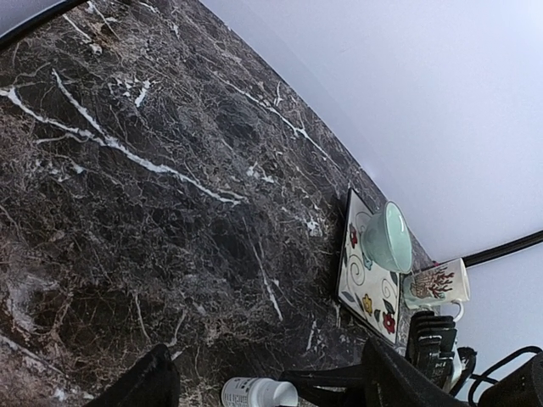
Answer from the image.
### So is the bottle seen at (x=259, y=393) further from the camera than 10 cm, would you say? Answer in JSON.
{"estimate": true}

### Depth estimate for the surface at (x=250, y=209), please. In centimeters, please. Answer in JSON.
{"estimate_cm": 31.2}

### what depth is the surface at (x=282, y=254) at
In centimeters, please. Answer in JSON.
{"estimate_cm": 32.5}

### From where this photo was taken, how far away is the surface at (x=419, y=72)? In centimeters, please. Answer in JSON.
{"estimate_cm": 44.1}

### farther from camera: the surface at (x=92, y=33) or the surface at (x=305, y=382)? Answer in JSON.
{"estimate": "surface at (x=92, y=33)"}

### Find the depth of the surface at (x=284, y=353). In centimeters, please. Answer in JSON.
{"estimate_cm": 27.5}

